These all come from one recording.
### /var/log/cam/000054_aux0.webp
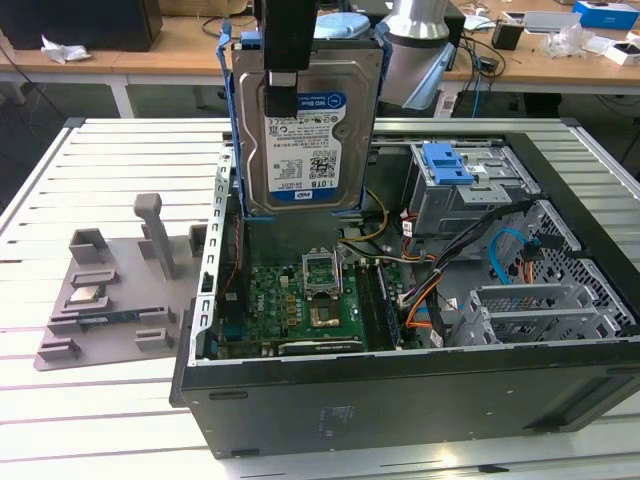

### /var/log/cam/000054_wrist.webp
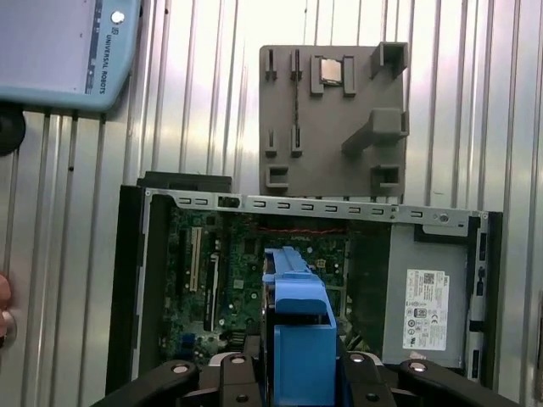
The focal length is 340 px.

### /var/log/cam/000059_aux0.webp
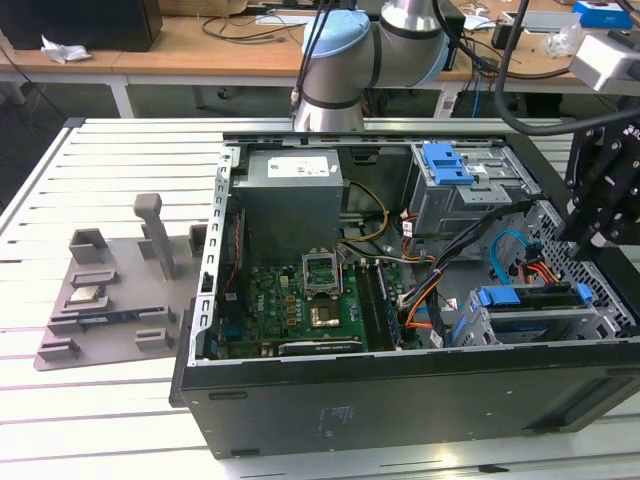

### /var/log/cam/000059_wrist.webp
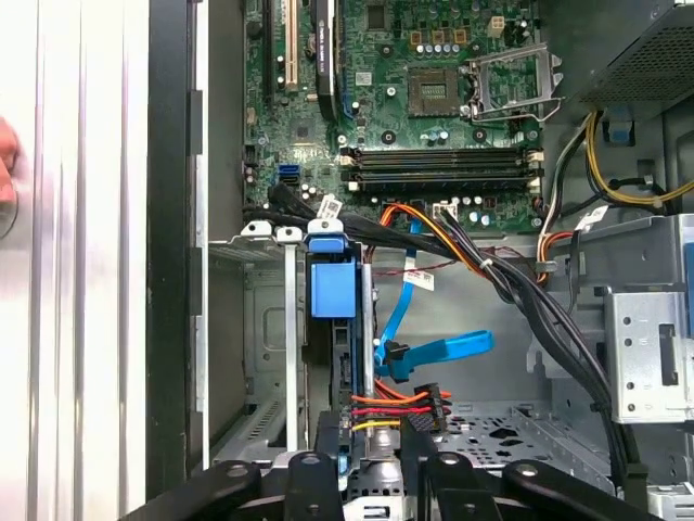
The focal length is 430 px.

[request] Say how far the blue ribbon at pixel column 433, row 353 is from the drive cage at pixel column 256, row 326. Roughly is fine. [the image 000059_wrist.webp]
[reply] Roughly 17 cm.
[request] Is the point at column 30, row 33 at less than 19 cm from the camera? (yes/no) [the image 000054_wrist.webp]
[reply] No.
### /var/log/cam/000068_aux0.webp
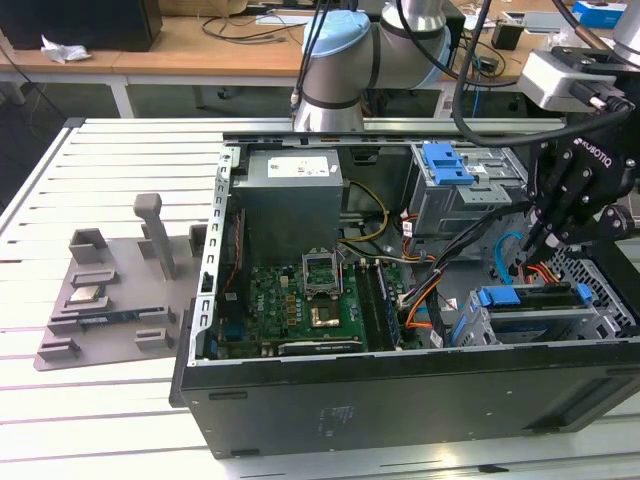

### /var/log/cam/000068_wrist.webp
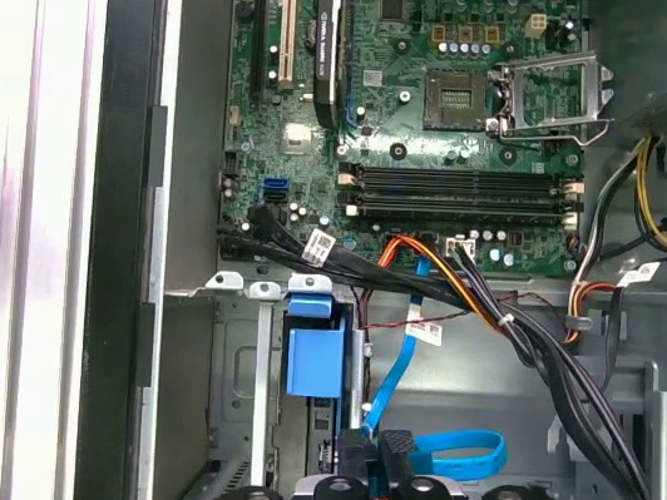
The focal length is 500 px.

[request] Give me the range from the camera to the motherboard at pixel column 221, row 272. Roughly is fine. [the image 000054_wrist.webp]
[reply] Roughly 41 cm.
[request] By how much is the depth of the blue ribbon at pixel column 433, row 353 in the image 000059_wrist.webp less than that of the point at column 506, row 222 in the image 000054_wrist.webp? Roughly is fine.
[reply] 25 cm.
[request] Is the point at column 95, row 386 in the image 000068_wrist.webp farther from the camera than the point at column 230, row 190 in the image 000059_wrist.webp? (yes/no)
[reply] No.
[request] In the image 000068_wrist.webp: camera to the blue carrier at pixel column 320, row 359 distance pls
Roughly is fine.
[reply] Roughly 20 cm.
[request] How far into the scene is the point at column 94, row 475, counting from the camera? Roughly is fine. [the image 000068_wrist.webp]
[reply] Roughly 18 cm.
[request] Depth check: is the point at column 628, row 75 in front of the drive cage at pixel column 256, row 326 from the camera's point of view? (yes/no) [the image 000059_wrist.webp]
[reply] Yes.
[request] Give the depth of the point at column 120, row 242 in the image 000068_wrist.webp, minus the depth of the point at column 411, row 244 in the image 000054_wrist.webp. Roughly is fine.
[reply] -14 cm.
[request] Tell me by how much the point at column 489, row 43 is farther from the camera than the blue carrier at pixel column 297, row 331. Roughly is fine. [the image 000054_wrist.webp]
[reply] Roughly 39 cm.
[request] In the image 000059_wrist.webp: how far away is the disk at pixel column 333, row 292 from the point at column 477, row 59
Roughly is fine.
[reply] Roughly 26 cm.
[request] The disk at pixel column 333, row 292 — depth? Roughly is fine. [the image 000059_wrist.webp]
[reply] Roughly 21 cm.
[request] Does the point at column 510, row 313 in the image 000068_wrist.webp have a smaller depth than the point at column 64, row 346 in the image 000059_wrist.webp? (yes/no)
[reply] Yes.
